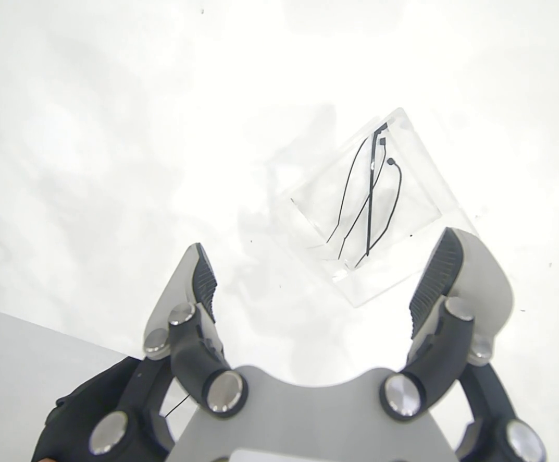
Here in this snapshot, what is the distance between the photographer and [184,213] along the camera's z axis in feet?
0.676

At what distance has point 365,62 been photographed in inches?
5.36

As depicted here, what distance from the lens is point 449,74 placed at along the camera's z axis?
12.7 cm

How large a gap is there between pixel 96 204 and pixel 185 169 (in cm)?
8.8

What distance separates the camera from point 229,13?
0.145 meters

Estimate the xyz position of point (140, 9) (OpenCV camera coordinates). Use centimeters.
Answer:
(-8.3, -13.6, 15.7)

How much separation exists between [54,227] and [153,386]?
223mm

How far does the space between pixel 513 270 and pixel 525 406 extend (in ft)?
0.575

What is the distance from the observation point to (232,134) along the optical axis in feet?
0.565

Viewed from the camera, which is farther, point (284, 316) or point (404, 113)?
point (284, 316)

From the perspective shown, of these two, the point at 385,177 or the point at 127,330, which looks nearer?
the point at 385,177

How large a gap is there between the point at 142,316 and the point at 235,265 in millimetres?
123

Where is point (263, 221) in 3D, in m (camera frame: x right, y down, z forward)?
(-0.011, -0.008, 0.193)

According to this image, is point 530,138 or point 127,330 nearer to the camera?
point 530,138

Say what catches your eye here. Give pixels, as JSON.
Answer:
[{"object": "small clear tray", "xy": [427, 216]}]

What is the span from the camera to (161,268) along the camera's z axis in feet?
0.767

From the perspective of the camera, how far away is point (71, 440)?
0.634 m

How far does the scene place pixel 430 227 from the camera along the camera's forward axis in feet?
0.537
